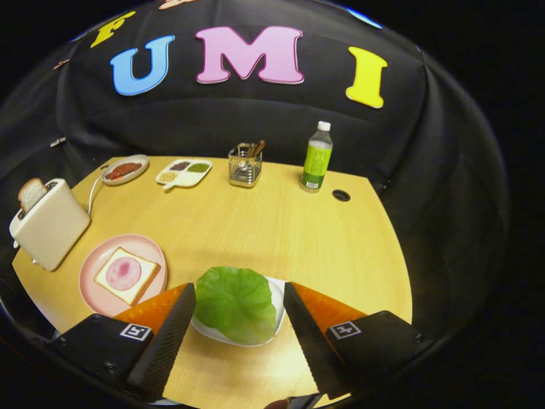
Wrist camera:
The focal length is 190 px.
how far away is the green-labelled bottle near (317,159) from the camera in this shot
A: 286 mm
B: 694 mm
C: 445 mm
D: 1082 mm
C
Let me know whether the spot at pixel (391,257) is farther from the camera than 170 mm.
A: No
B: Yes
B
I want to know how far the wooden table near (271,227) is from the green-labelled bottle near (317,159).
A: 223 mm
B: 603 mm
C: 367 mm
A
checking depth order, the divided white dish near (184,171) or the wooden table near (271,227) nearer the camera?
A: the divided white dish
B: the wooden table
B
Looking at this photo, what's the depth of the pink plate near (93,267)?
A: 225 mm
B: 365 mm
A
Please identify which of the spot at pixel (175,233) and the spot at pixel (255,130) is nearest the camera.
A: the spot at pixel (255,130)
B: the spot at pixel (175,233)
B
